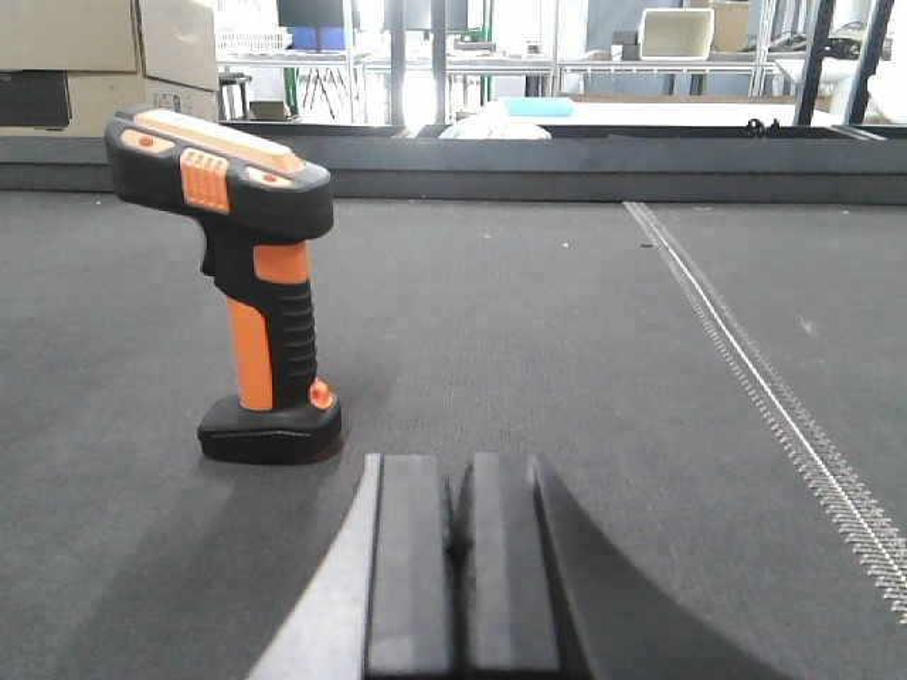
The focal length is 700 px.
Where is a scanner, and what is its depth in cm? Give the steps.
Pixel: (257, 284)
Edges: (209, 122), (279, 463)
Apparent size = sqrt((279 - 209)^2 + (463 - 122)^2) = 348 px
Physical size ≈ 18.0 cm
Distance = focal length * physical size / apparent size = 700 * 18.0 / 348 = 36.2 cm
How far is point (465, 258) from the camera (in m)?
0.720
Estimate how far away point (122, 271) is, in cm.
68.8
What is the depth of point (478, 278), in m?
0.665
